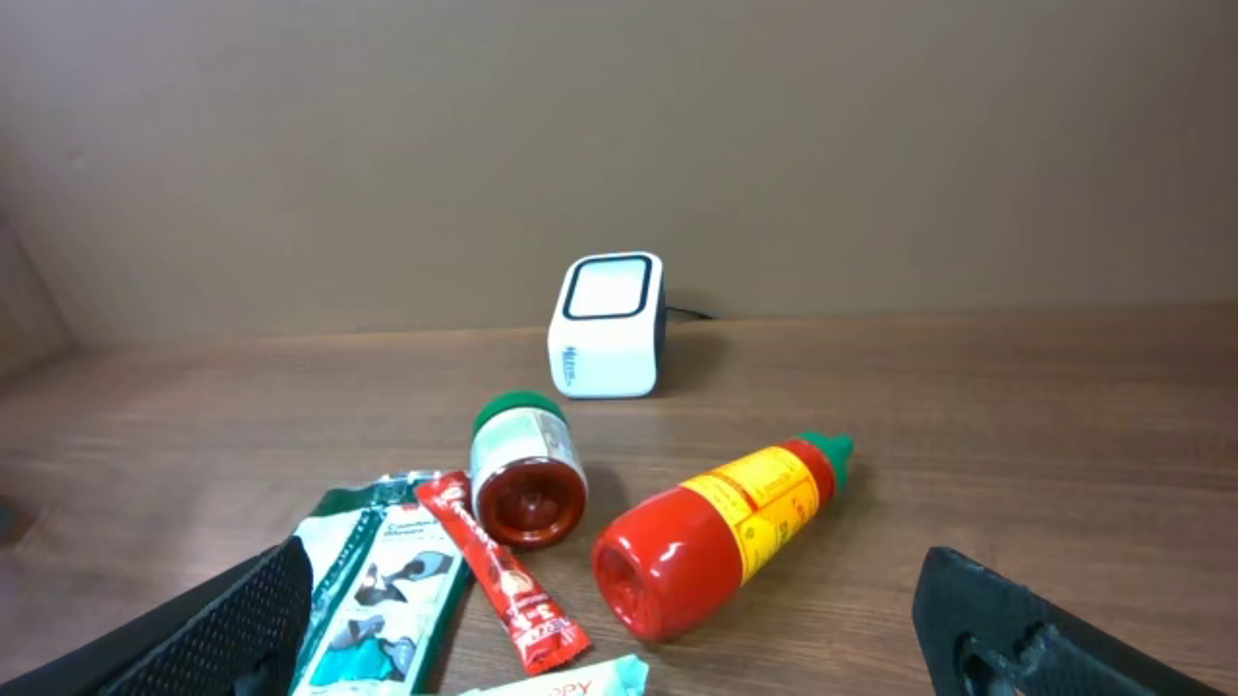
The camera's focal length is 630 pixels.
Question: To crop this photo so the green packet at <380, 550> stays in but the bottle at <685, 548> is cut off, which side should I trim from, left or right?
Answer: right

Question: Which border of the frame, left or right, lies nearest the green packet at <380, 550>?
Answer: left

